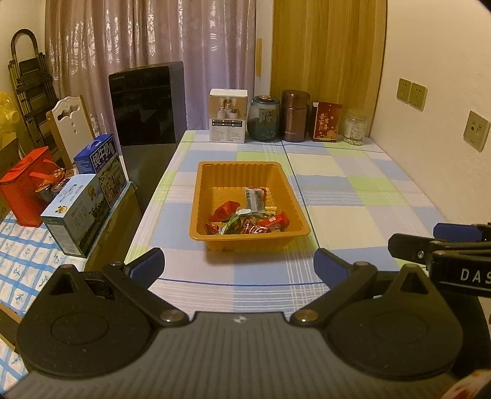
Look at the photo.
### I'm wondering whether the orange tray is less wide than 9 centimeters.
no

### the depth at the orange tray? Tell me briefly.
It's roughly 46 centimeters from the lens.

